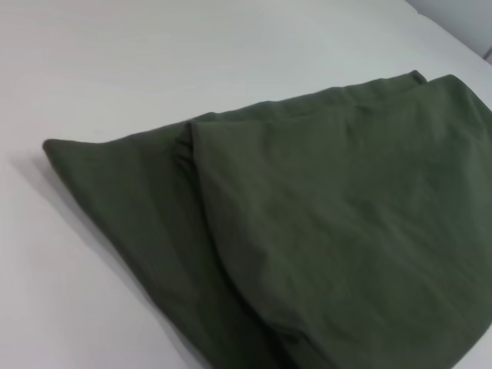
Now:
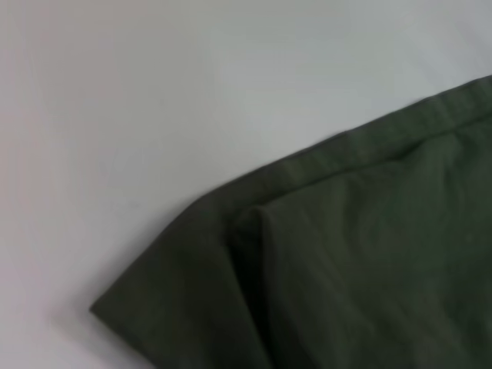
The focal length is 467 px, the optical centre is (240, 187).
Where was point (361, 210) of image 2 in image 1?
[275, 138]
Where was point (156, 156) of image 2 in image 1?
[114, 105]
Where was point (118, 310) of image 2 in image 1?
[89, 179]
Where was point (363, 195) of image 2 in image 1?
[276, 131]
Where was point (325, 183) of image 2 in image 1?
[245, 122]
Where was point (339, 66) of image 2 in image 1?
[259, 66]
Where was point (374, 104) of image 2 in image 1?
[289, 89]
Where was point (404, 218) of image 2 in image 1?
[311, 147]
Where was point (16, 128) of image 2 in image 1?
[10, 83]
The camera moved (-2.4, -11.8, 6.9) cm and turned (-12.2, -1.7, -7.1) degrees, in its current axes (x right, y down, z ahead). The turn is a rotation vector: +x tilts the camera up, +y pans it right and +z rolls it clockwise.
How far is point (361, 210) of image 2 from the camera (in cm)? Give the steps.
Match in image 1: (275, 138)
Lens distortion: small
Corrected for the turn = (275, 138) rotated by (12.2, 1.7, 7.1) degrees = (303, 39)
Parallax in y = 39 - 210 = -171 px
Pixels from centre = 39 - 187 = -148 px
Depth = (focal length * move down - pixels from centre * move ahead) / parallax = (467 * (-11.8) - (-148) * 6.9) / (-171) = (-5510.6 - (-1021.2)) / (-171) = -4489.4 / (-171) = 26.3 cm
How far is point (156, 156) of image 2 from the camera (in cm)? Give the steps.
Match in image 1: (114, 105)
Lens distortion: small
Corrected for the turn = (114, 105) rotated by (12.2, 1.7, 7.1) degrees = (139, -17)
Parallax in y = -17 - 156 = -173 px
Pixels from centre = -17 - 187 = -204 px
Depth = (focal length * move down - pixels from centre * move ahead) / parallax = (467 * (-11.8) - (-204) * 6.9) / (-173) = (-5510.6 - (-1407.6)) / (-173) = -4103 / (-173) = 23.7 cm
